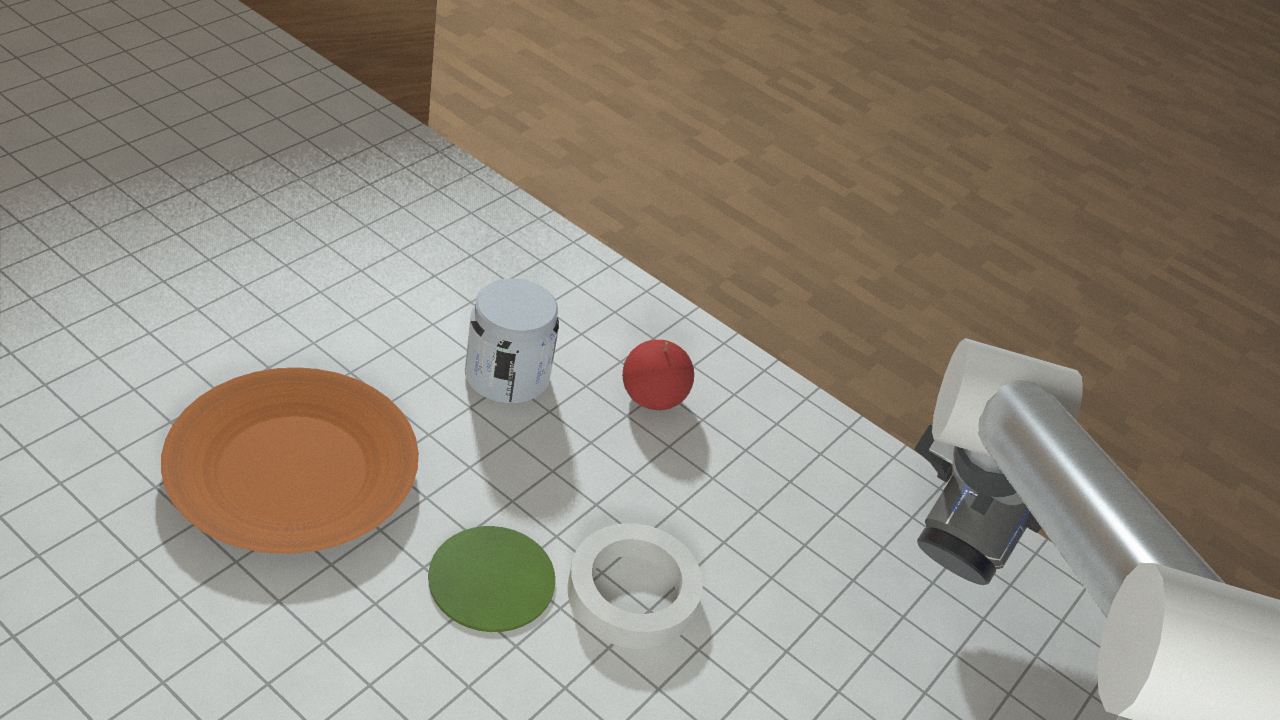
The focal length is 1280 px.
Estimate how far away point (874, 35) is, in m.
3.427
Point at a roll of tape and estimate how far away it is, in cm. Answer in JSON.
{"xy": [623, 621], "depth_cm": 101.8}
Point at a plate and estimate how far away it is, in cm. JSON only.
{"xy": [289, 460], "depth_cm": 110.4}
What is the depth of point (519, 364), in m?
1.164
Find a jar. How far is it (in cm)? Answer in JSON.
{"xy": [511, 340], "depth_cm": 114.7}
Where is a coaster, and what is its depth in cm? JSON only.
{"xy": [491, 579], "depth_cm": 105.0}
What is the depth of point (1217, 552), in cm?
223.4
